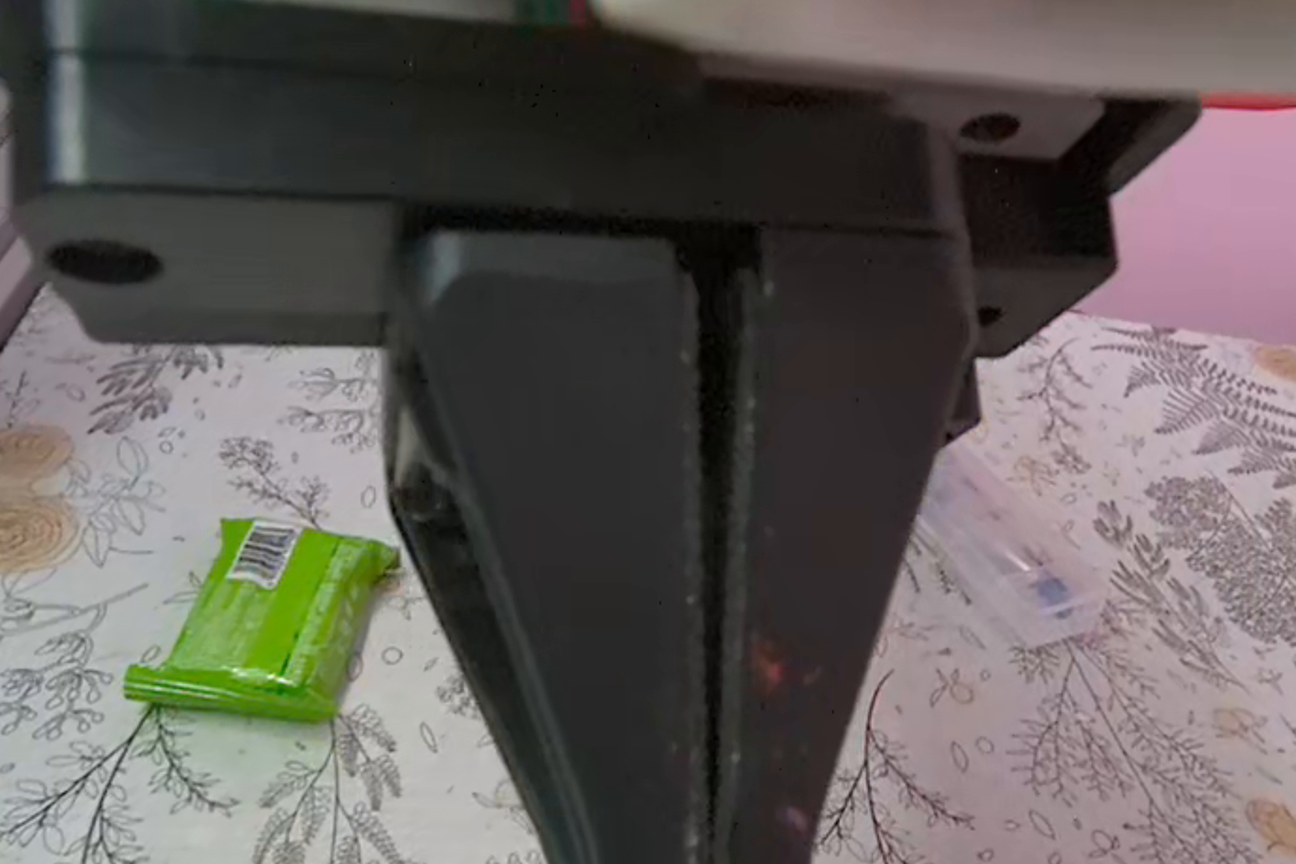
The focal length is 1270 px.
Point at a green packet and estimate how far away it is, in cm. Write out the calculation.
Pixel: (267, 647)
Edges: (197, 597), (352, 660)
Apparent span = √((352 − 197)² + (660 − 597)²) = 167 px
Actual span ≈ 4.7 cm
Depth = focal length × actual span / apparent span = 1270 × 4.7 / 167 = 35.7 cm
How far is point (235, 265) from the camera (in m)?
0.095
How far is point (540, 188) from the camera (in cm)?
9.3
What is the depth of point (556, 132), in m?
0.094
